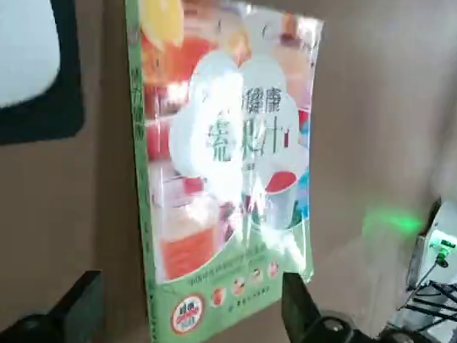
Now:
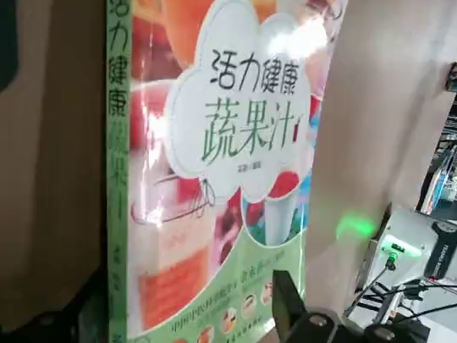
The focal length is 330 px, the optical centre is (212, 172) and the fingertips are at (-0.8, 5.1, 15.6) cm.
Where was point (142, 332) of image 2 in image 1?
[167, 281]
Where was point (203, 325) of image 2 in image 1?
[216, 285]
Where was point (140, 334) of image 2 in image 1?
[165, 283]
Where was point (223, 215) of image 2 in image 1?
[225, 204]
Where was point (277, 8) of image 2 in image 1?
[252, 54]
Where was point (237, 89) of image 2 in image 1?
[225, 114]
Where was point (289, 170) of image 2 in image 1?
[284, 170]
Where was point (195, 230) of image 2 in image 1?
[201, 214]
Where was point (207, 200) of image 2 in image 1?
[209, 193]
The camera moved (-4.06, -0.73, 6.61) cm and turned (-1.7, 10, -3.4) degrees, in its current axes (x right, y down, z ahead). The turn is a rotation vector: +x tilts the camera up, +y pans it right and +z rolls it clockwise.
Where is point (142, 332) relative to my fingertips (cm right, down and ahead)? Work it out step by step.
Match in image 1: (167, 281)
Lens distortion: small
Corrected for the turn = (167, 281) rotated by (1.7, -10, 3.4) degrees = (101, 270)
Disparity in y = 270 - 332 = -62 px
Pixels from centre = 270 - 172 = 98 px
Depth = (focal length * move down - pixels from centre * move ahead) / disparity = (330 * (-0.73) - 98 * 6.61) / (-62) = (-240.9 - 647.78) / (-62) = -888.68 / (-62) = 14.3 cm
Right of the camera = (x - centre x) * depth / focal length = (142 - 212) * 14.3 / 330 = -3.0 cm
Down from the camera = (y - centre y) * depth / focal length = (332 - 172) * 14.3 / 330 = 6.9 cm
Offset = (right, down, depth) - fingertips = (-3.0, 6.9, 14.3) - (-0.8, 5.1, 15.6) = (-2.2, 1.8, -1.3) cm
Would closing now pinch that exact spot? maybe
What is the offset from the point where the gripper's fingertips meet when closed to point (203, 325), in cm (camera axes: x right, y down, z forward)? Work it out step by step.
Match in image 1: (216, 285)
Lens distortion: small
Corrected for the turn = (216, 285) rotated by (1.7, -10, 3.4) degrees = (152, 274)
Disparity in x = 152 - 203 = -51 px
Pixels from centre = 152 - 212 = -60 px
Depth = (focal length * move right - pixels from centre * move ahead) / disparity = (330 * (-4.06) - (-60) * 6.61) / (-51) = (-1339.8 - (-396.6)) / (-51) = -943.2 / (-51) = 18.5 cm
Right of the camera = (x - centre x) * depth / focal length = (203 - 212) * 18.5 / 330 = -0.5 cm
Down from the camera = (y - centre y) * depth / focal length = (325 - 172) * 18.5 / 330 = 8.6 cm
Offset = (right, down, depth) - fingertips = (-0.5, 8.6, 18.5) - (-0.8, 5.1, 15.6) = (0.3, 3.5, 2.9) cm
Would closing now pinch that exact spot? no
